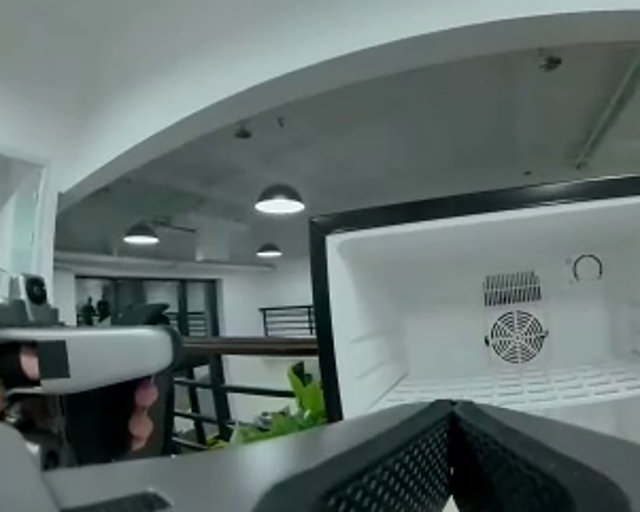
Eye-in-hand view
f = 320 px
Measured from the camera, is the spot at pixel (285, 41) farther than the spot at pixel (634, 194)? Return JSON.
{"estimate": true}

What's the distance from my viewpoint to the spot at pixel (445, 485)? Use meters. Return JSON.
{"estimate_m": 0.091}

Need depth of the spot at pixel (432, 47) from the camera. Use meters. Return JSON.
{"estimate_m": 1.156}

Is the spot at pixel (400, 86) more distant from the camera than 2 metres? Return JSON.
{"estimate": true}

